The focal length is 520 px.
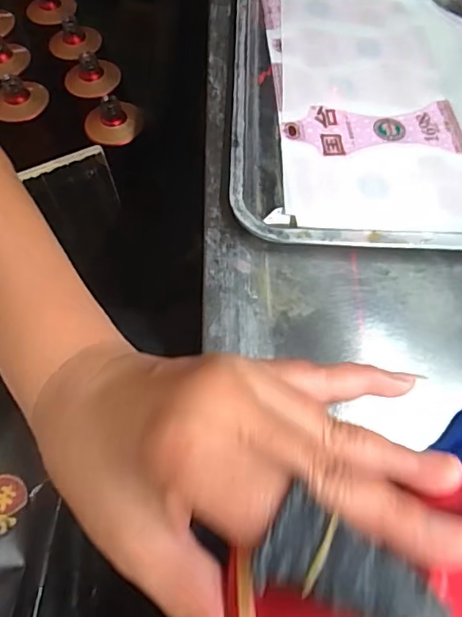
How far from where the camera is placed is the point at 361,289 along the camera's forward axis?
1.177 feet

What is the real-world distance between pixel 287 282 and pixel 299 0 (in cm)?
32.7

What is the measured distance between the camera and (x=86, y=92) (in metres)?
0.70

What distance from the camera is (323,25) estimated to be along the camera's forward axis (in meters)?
0.48

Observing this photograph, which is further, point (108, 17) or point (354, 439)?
point (108, 17)

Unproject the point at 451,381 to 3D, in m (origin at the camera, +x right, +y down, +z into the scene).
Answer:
(0.134, 0.040, 0.331)

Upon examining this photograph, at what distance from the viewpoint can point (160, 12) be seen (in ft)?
4.68

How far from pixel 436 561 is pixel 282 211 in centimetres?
25.0

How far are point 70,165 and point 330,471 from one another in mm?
440

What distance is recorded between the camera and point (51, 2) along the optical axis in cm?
77.5

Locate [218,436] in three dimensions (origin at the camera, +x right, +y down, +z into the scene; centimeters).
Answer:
(-0.4, 3.8, 17.6)

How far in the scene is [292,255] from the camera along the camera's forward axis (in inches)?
14.43

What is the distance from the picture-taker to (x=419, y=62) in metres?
0.45

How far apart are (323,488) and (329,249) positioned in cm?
21.7

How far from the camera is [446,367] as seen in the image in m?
0.34

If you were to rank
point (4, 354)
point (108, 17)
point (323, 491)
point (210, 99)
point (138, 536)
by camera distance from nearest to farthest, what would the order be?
point (323, 491), point (138, 536), point (4, 354), point (210, 99), point (108, 17)

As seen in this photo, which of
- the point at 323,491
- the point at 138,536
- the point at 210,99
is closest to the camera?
the point at 323,491

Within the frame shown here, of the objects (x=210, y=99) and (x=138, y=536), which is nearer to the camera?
(x=138, y=536)

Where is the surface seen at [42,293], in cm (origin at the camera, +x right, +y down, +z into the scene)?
(-8.7, -0.9, 24.4)

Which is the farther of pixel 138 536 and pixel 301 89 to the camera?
pixel 301 89

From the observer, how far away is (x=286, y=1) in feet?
1.62

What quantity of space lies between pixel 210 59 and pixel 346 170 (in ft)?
0.55
